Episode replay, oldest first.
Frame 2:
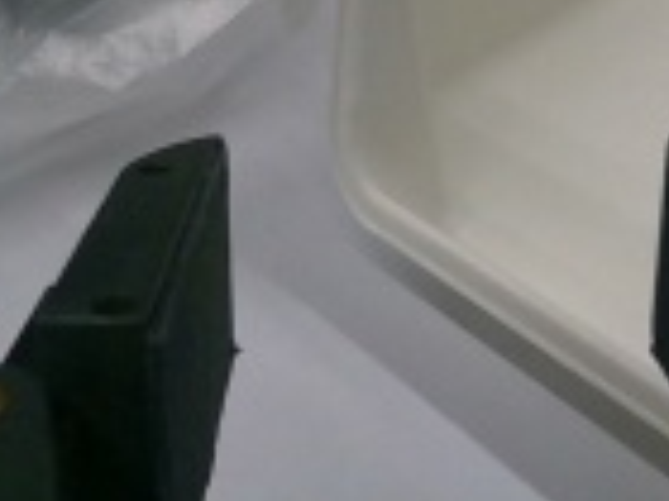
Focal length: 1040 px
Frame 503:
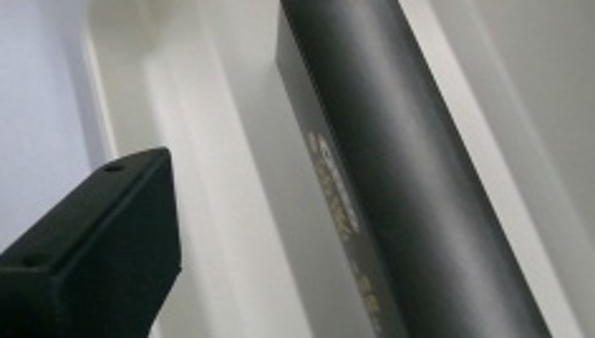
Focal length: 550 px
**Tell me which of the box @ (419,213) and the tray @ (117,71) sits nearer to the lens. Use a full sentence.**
Of the box @ (419,213) and the tray @ (117,71), the shallower in depth is the box.

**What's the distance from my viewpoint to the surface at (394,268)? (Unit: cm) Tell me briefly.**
The depth at the surface at (394,268) is 19.2 centimetres.

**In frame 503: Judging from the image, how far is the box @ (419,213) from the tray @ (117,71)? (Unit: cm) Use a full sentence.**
The real-world distance between the box @ (419,213) and the tray @ (117,71) is approximately 14.7 centimetres.

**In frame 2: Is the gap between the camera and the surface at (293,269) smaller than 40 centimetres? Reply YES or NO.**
YES.

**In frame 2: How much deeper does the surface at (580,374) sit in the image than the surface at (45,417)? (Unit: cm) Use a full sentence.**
With the surface at (45,417) set to zero depth, the surface at (580,374) sits at 12.7 centimetres.

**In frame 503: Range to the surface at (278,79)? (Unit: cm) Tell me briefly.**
The surface at (278,79) sits 27.2 centimetres from the camera.

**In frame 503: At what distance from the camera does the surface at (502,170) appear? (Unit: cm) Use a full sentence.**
The surface at (502,170) has a depth from the camera of 27.3 centimetres.

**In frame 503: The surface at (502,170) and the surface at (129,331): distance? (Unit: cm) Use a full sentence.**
distance from the surface at (502,170) to the surface at (129,331) is roughly 23.0 centimetres

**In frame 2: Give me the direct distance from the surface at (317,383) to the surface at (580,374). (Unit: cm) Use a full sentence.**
The actual distance between the surface at (317,383) and the surface at (580,374) is close to 4.9 centimetres.

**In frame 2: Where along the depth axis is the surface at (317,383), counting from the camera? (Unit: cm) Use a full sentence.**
The distance from the camera to the surface at (317,383) is 20.0 centimetres.

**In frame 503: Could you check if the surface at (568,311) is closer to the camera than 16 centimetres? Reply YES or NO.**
NO.

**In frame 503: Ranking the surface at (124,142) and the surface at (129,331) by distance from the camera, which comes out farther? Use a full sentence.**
Checking the surface at (124,142) against the surface at (129,331), the farther from the camera turns out to be the surface at (124,142).

